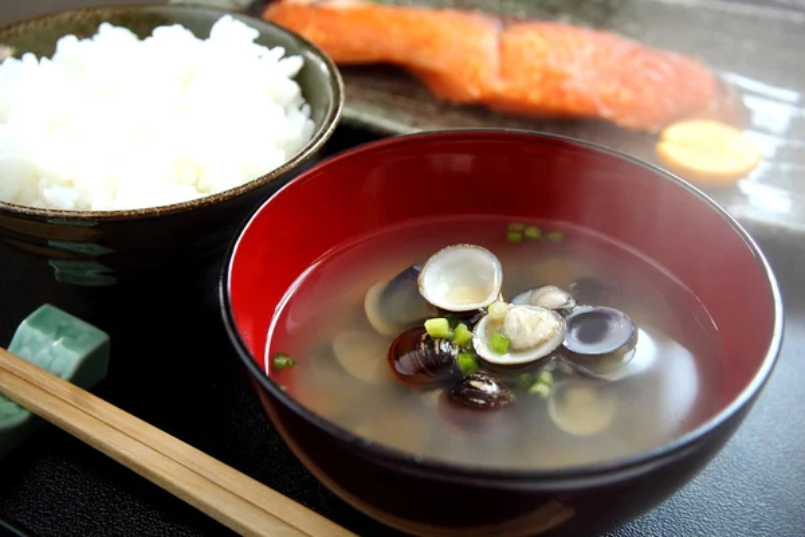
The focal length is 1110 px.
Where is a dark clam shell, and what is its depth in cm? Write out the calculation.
Location: (600, 338)
Edge pixels: (565, 336), (636, 341)
Apparent size = √((636 − 565)² + (341 − 336)²) = 71 px
True size ≈ 1.7 cm
Depth = focal length × true size / apparent size = 1110 × 1.7 / 71 = 26.6 cm
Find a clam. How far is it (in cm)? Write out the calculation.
Location: (519, 334)
Edge pixels: (472, 344), (564, 326)
Apparent size = √((564 − 472)² + (344 − 326)²) = 94 px
True size ≈ 2.2 cm
Depth = focal length × true size / apparent size = 1110 × 2.2 / 94 = 26.0 cm
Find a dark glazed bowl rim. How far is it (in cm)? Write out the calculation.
Location: (497, 471)
Edge pixels: (223, 318), (778, 351)
Apparent size = √((778 − 223)² + (351 − 318)²) = 556 px
True size ≈ 10.6 cm
Depth = focal length × true size / apparent size = 1110 × 10.6 / 556 = 21.2 cm
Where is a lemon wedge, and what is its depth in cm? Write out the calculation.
Location: (707, 152)
Edge pixels: (656, 144), (760, 160)
Apparent size = √((760 − 656)² + (160 − 144)²) = 105 px
True size ≈ 3.6 cm
Depth = focal length × true size / apparent size = 1110 × 3.6 / 105 = 38.1 cm
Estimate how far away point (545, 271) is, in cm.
29.8
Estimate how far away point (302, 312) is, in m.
0.29
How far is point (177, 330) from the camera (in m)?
0.32
